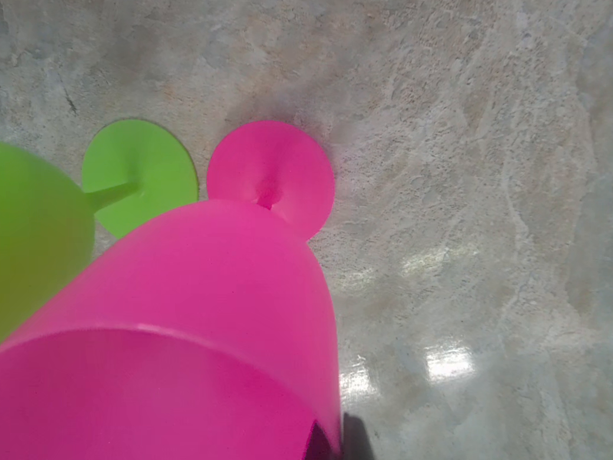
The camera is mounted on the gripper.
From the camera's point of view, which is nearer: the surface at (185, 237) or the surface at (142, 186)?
The surface at (185, 237).
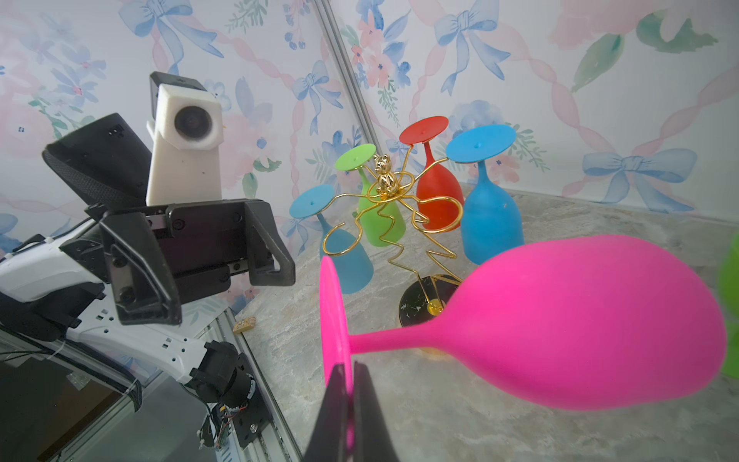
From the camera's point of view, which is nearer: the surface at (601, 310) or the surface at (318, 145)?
The surface at (601, 310).
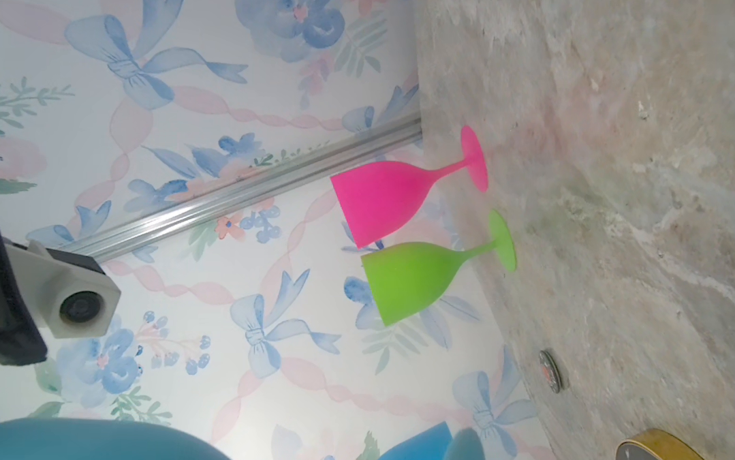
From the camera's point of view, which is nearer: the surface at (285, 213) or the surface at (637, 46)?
The surface at (637, 46).
